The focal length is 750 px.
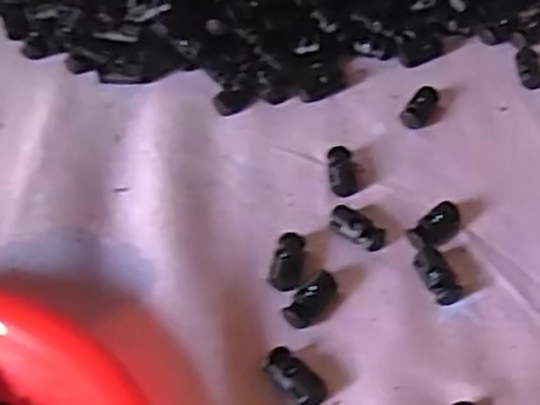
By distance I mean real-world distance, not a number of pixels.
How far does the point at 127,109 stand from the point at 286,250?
140 mm

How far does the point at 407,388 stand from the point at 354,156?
5.38 inches

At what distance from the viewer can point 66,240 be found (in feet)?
1.188

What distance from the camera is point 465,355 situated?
29.8 cm

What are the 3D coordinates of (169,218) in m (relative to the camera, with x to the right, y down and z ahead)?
(-0.046, 0.008, 0.370)

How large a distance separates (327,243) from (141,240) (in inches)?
3.37

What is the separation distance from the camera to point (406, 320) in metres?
0.314

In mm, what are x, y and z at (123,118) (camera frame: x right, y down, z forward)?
(-77, -44, 427)

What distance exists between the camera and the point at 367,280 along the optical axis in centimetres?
33.1

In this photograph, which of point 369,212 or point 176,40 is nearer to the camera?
point 369,212

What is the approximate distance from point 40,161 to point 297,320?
0.166 m

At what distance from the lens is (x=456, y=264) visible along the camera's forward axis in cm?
33.1

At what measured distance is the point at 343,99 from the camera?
0.419m

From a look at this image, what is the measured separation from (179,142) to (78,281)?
0.333 feet

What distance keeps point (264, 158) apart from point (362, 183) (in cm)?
5.4

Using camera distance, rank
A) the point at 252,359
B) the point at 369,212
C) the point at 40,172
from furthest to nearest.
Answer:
the point at 40,172 > the point at 369,212 > the point at 252,359

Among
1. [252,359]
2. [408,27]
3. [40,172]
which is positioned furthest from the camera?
[408,27]

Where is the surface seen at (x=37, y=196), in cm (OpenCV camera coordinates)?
(-10.9, -0.2, 38.4)

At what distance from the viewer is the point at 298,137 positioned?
1.326 feet

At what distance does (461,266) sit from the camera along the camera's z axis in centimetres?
33.0

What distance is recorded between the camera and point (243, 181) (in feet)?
1.266

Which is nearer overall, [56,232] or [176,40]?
[56,232]
